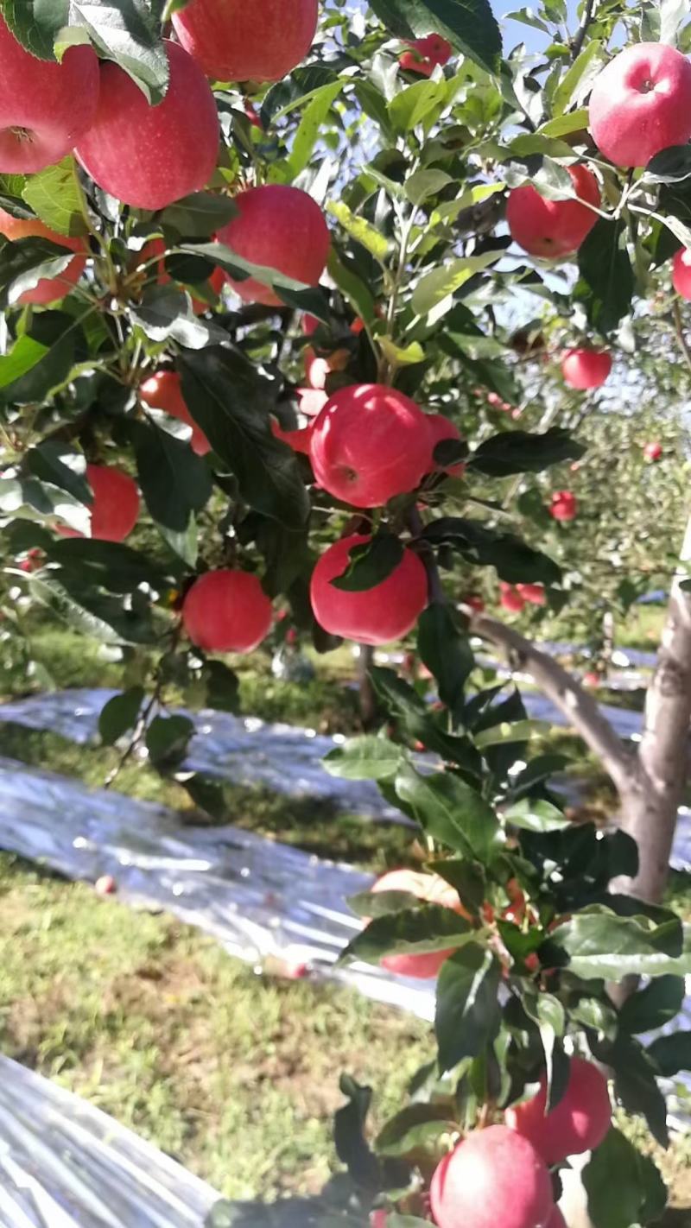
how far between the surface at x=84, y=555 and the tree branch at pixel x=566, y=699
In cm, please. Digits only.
60.0
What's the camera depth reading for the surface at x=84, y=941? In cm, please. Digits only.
167.5
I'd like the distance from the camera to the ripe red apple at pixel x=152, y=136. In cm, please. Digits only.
51.7
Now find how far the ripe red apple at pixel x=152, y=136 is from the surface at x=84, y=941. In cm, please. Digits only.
138.1
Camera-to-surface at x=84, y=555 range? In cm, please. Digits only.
79.1
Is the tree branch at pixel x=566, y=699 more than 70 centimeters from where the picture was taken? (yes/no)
Yes
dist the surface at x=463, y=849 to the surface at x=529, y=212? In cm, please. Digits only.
41.3
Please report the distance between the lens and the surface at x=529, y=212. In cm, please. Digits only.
74.4
